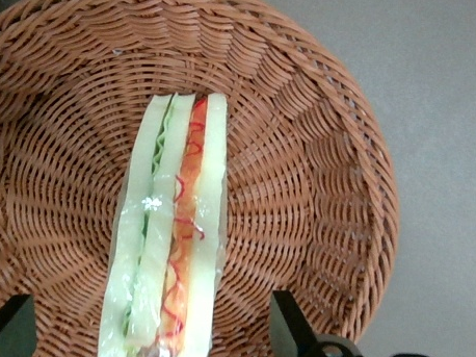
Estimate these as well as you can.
### Work out how far left or right the basket at pixel x=309, y=150 is from the claw. Answer in centimetres.
Right: 7.8cm.

### Work out how far left or right the sandwich at pixel x=168, y=244 is from the claw. Answer in centimetres.
Left: 0.6cm.

### Ignoring left-right and up-down, how far ahead of the fingers along the gripper's axis is the basket at pixel x=309, y=150? Answer in centimetres.
~10.5cm.

### how far ahead of the gripper tips is the sandwich at pixel x=168, y=244 along its axis
Answer in centimetres.
~3.1cm.

### How far vertically does the basket at pixel x=309, y=150 sit from the gripper's forward line, in the gripper's own frame? Answer in centimetres.
Up: 4.5cm.

